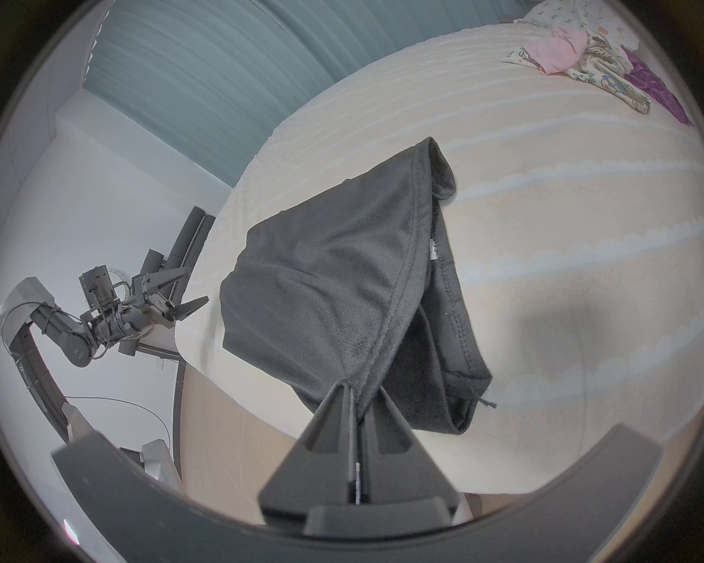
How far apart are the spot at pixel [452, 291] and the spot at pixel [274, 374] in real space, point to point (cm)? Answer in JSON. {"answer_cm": 17.9}
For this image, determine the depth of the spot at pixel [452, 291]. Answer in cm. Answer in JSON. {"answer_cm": 11.8}
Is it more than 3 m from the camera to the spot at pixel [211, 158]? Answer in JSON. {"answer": false}
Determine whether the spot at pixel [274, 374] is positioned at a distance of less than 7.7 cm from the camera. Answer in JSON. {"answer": false}
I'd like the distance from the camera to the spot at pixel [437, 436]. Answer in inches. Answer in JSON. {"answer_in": 3.5}
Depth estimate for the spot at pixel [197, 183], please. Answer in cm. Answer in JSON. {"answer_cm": 159.6}
